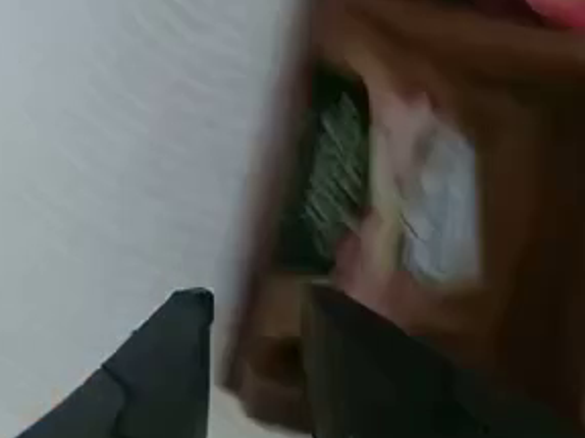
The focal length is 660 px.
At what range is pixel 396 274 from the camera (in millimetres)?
146

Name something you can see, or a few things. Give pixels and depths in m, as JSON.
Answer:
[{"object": "pale beige sachet", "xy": [406, 192], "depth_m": 0.145}]

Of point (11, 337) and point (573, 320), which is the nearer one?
point (573, 320)

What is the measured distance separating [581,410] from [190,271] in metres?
0.096

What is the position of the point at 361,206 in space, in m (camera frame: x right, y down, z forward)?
(0.014, -0.003, 0.141)

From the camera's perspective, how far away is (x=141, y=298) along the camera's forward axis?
0.180 metres

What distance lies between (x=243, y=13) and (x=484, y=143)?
7.5 cm

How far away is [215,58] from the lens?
0.182 m

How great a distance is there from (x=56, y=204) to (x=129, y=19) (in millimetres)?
56

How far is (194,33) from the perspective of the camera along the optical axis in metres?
0.181

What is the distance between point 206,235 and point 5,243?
5.7cm

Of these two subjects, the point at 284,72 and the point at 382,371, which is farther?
the point at 284,72

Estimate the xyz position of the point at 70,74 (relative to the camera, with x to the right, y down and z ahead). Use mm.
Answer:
(-62, -41, 177)

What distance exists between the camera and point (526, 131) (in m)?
0.157

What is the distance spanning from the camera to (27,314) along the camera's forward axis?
17.6 centimetres

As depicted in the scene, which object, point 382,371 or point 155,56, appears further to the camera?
point 155,56

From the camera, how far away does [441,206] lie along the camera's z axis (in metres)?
0.149

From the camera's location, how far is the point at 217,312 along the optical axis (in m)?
0.182
